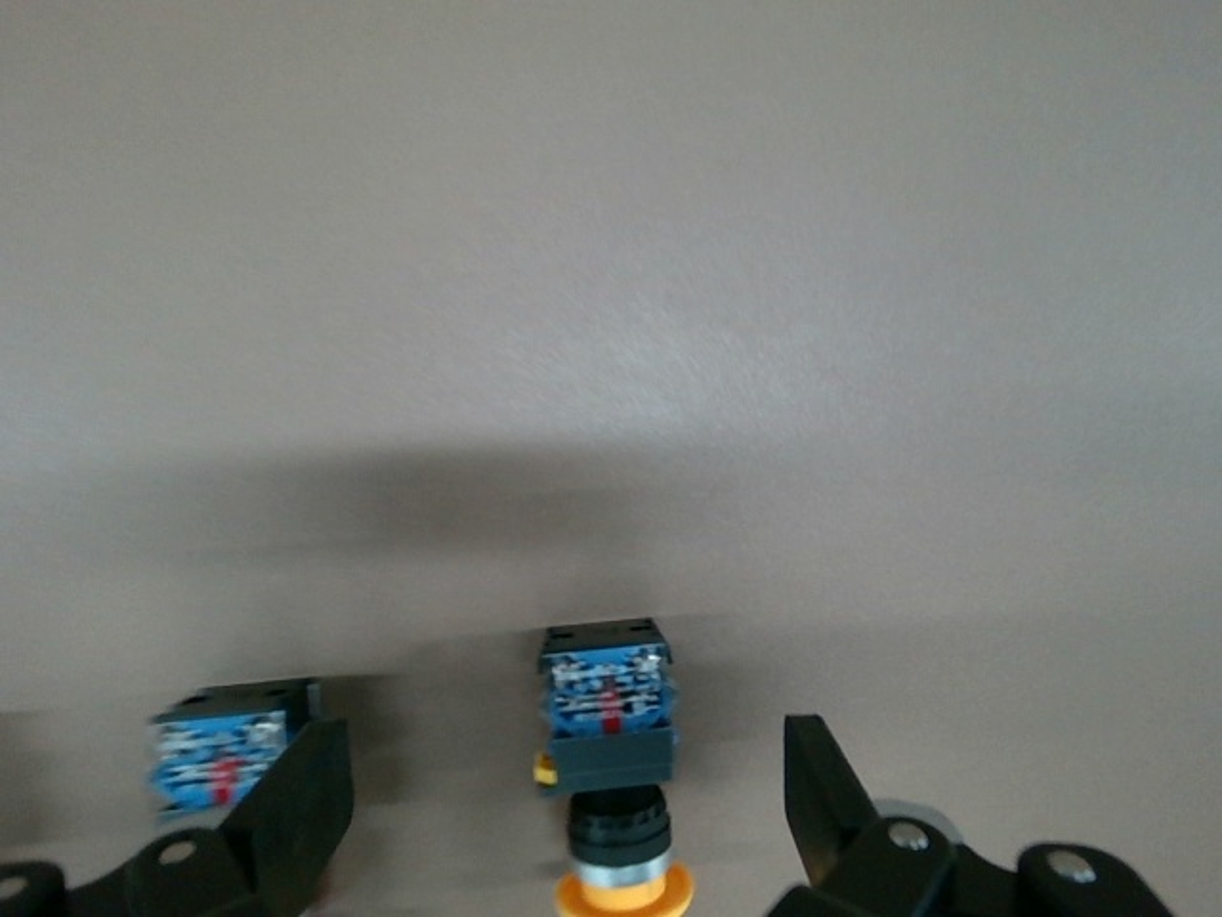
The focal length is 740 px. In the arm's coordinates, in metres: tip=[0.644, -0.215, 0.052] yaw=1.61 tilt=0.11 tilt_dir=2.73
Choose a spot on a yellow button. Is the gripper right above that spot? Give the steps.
Yellow button: pixel (613, 736)
Spot straight below the gripper: (568, 687)
Offset right in the image ~ 0.011 m
Offset up in the image ~ -0.013 m
Image right, in the arm's axes = (cos(yaw), sin(yaw)) = (cos(1.61), sin(1.61)) = (-0.039, 0.999)
Image up, in the arm's axes = (-sin(yaw), cos(yaw)) = (-0.999, -0.039)
Move = offset right * image right + offset up * image up = 0.011 * (-0.039, 0.999) + (-0.013) * (-0.999, -0.039) = (0.013, 0.011) m
Goal = tip + move = (0.644, -0.215) + (0.013, 0.011) = (0.657, -0.204) m
Distance to move = sqrt(0.013**2 + 0.011**2) = 0.017 m
Lined up (within 0.02 m)? 0.017 < 0.02, so yes
